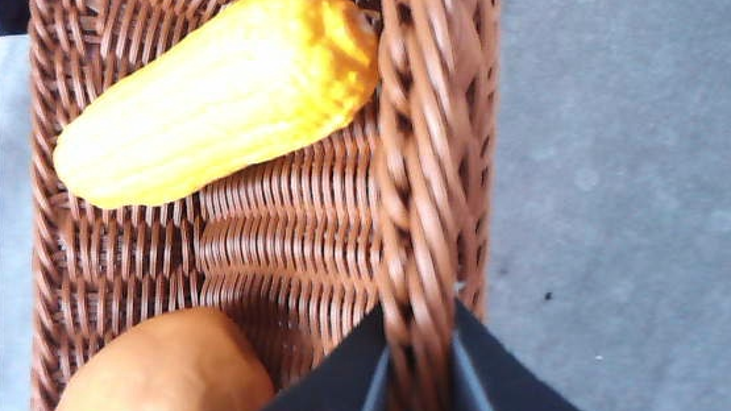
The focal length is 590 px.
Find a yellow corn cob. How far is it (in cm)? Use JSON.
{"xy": [279, 71], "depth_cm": 15.0}
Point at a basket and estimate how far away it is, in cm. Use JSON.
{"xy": [368, 218], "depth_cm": 18.3}
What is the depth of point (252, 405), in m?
0.174
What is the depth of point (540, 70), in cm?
30.6
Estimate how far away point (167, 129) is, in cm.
17.7
